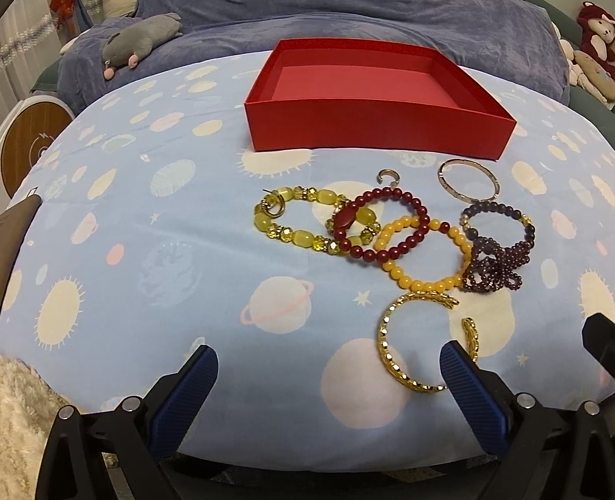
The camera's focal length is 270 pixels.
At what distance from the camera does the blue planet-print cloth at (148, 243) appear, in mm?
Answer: It's 182 mm away.
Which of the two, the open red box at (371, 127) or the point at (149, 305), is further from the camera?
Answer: Looks like the open red box at (371, 127).
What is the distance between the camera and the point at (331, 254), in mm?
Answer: Depth: 166 mm.
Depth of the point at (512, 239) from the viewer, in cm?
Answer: The depth is 16.6 cm.
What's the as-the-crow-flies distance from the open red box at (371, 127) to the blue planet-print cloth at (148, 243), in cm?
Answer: 19.7 cm or so.
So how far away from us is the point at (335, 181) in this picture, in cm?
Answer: About 20.3 cm.
